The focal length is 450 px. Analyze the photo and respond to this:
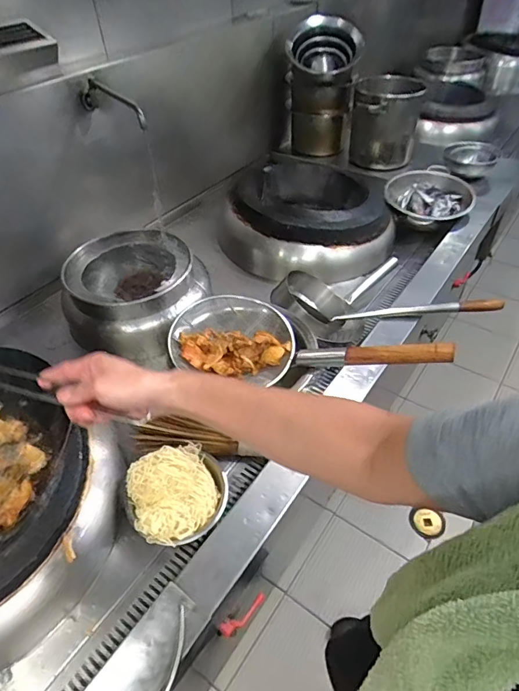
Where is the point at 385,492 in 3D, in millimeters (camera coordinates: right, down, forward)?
(104, 121, 368)

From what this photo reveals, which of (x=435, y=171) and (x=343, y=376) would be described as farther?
(x=435, y=171)

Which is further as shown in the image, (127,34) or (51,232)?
(127,34)

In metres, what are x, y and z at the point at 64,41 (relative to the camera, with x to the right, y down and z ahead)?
(-0.453, -0.705, 1.035)

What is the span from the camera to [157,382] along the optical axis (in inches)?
18.00

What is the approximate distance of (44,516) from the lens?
25.89 inches

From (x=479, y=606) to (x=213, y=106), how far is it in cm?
139.6

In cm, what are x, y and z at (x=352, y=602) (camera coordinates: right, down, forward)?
(25.5, 70.8, 122.9)

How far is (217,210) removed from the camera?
1281 mm

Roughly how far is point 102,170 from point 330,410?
981mm

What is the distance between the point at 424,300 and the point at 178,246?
0.719 metres

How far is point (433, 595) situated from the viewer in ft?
0.863

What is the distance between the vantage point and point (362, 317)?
0.988 metres

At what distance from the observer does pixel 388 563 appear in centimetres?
125.4

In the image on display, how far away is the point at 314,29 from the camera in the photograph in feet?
3.858

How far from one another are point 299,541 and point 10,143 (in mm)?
1224

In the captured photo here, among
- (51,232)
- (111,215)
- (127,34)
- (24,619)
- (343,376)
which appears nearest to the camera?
(24,619)

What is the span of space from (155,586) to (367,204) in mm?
960

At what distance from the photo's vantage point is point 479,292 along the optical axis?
1.882 meters

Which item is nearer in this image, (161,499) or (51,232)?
(161,499)

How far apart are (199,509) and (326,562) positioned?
0.714 m

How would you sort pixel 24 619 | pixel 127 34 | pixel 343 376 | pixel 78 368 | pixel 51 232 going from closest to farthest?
pixel 78 368 < pixel 24 619 < pixel 343 376 < pixel 51 232 < pixel 127 34

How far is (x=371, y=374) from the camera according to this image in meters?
0.867
